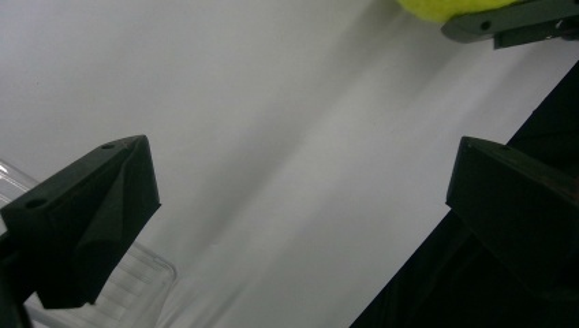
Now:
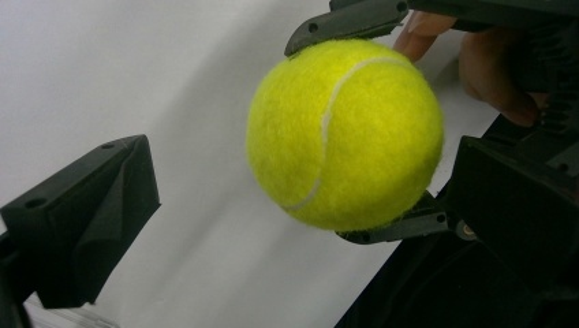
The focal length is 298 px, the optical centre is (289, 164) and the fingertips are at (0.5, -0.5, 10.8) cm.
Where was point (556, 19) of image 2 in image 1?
out of view
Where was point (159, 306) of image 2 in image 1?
[213, 251]
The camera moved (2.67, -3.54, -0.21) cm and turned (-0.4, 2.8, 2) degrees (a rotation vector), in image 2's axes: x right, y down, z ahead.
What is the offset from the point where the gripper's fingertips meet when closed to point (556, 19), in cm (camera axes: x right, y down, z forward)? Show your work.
In image 1: out of view, so can't triangulate
Depth ≈ 9.4 cm
Right of the camera = (x - centre x) * depth / focal length = (556 - 289) * 9.4 / 298 = 8.4 cm
Down from the camera = (y - centre y) * depth / focal length = (19 - 164) * 9.4 / 298 = -4.6 cm
Offset = (right, down, depth) - fingertips = (8.4, -4.6, 9.4) - (0.5, -0.5, 10.8) = (7.9, -4.1, -1.4) cm
Would closing now pinch that exact spot? no
